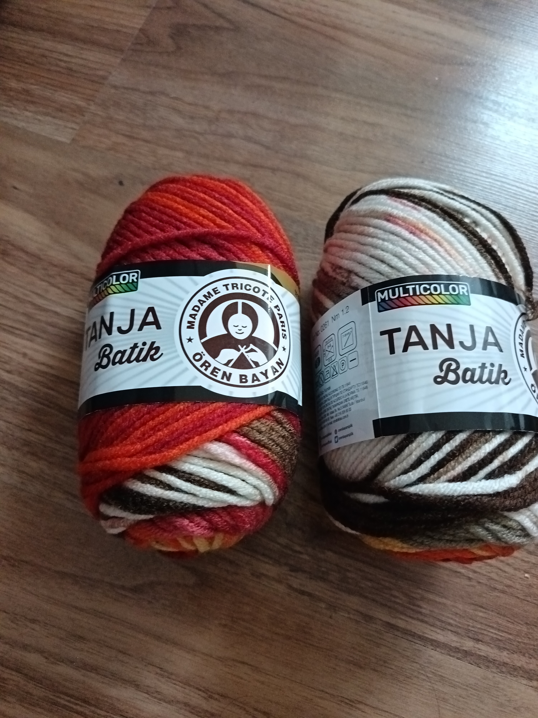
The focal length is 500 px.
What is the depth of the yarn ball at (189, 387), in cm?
21.3
